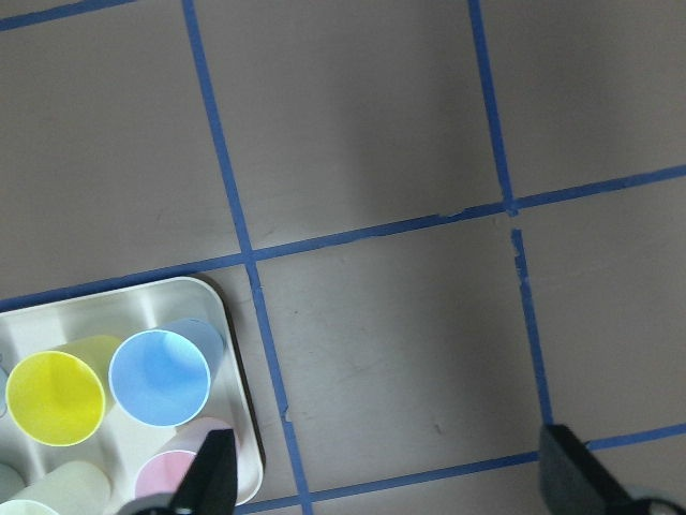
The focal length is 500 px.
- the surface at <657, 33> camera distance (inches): 16.8
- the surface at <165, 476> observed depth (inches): 15.2
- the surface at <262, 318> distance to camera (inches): 18.0
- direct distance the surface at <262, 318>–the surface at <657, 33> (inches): 16.8
